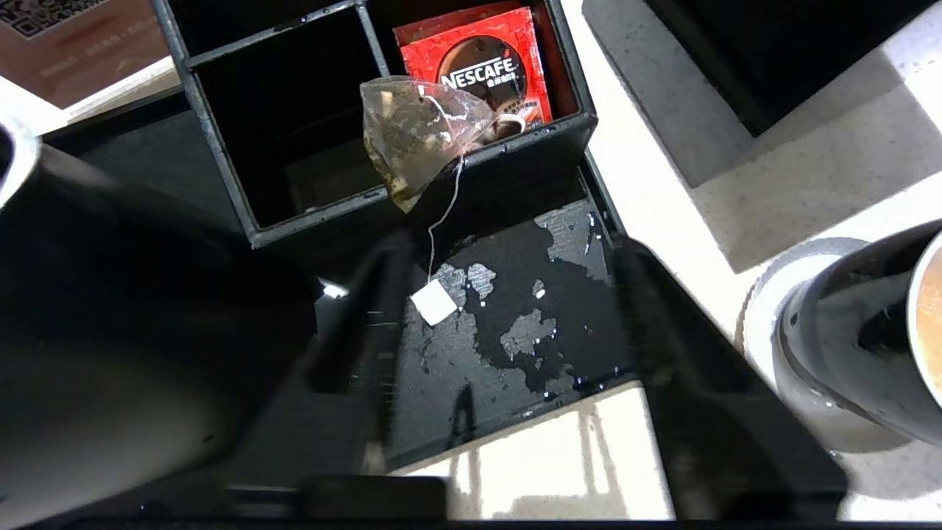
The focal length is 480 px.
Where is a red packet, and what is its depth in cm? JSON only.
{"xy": [490, 70], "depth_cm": 23.1}
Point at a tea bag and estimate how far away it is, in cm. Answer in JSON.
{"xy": [416, 137], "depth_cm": 19.3}
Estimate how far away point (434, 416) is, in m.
0.252
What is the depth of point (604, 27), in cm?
28.2
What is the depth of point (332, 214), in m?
0.208
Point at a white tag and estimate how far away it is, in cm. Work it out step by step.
Pixel: (435, 303)
Opposite edges: (421, 288), (445, 318)
Size in pixels = √((445 − 421)² + (318 − 288)²) = 38 px
True size ≈ 2.1 cm
Distance = focal length × true size ÷ size in pixels = 480 × 2.1 ÷ 38 = 26.5 cm
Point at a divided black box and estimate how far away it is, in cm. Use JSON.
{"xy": [294, 221], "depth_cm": 20.9}
